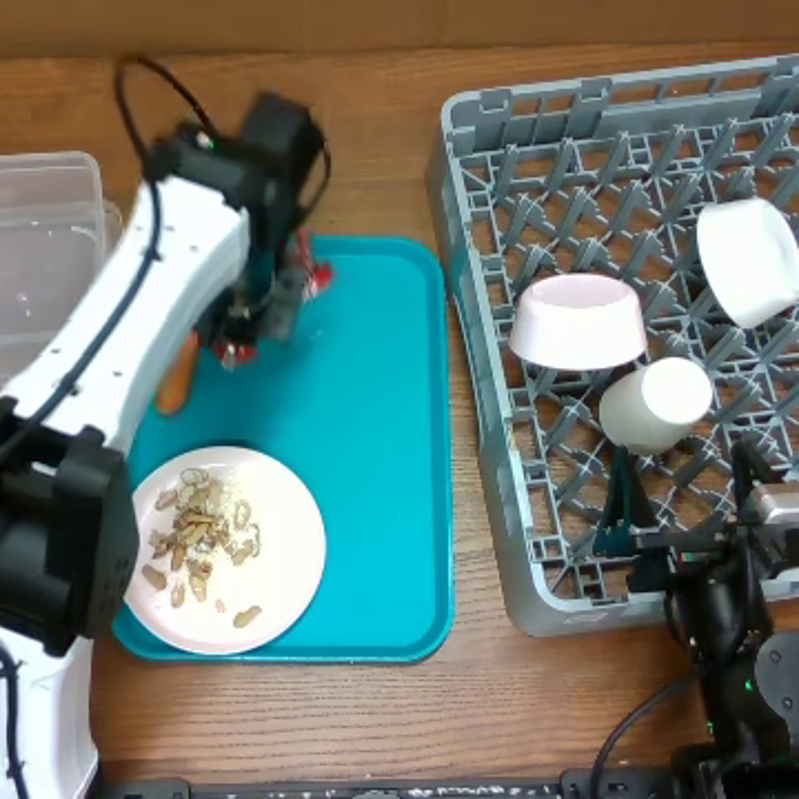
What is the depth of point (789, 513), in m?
0.706
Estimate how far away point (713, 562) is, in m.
0.682
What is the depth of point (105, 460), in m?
0.474
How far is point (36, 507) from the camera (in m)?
0.528
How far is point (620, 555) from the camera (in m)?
0.715
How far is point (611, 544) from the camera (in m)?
0.712
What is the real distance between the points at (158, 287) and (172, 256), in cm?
2.3
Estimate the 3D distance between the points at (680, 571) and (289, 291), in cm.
34.3
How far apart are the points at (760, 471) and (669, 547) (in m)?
0.111
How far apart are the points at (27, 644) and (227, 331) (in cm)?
29.9
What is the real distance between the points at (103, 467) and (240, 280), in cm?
24.8
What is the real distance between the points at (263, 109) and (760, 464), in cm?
43.5
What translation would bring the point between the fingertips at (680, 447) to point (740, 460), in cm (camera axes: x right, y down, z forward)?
4.7, 1.0, 0.6
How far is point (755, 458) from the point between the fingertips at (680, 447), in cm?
5.3
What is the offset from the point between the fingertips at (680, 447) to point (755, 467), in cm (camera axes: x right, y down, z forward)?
5.1, 1.4, -1.3
